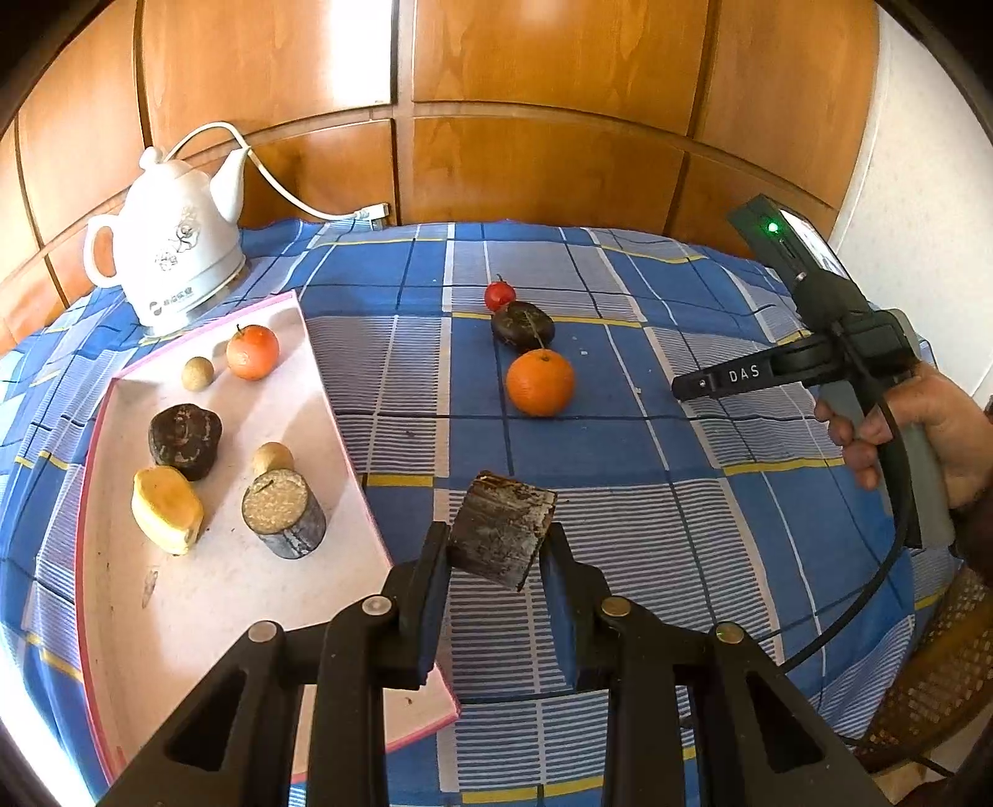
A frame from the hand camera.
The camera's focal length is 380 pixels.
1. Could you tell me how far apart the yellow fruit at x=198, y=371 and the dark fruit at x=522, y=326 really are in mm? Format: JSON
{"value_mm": 239}
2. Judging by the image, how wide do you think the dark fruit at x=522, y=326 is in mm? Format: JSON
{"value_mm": 44}
